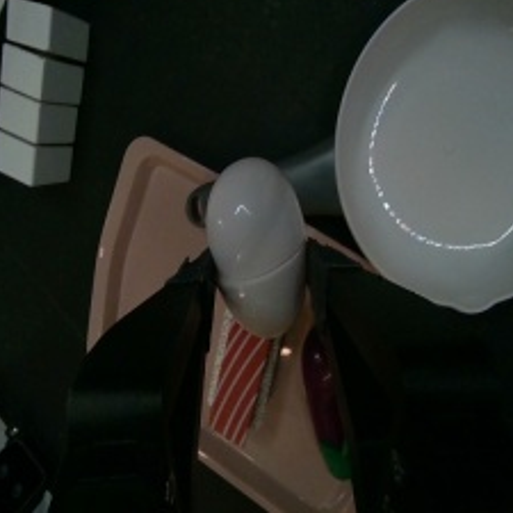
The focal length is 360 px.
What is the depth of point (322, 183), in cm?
18.8
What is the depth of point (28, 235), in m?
0.280
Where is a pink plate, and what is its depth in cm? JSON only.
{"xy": [140, 229], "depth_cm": 24.7}
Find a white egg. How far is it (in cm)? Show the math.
Position in the image: (254, 233)
Endpoints: (214, 259), (307, 236)
Size in the image = sqrt((307 - 214)**2 + (259 - 236)**2) = 96 px
Real size ~ 3.4 cm
Depth = focal length * real size / size in the image = 360 * 3.4 / 96 = 12.8 cm
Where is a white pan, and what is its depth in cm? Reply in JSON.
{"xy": [457, 133], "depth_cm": 17.2}
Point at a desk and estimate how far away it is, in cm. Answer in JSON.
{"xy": [133, 46], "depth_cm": 23.4}
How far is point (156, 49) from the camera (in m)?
0.229
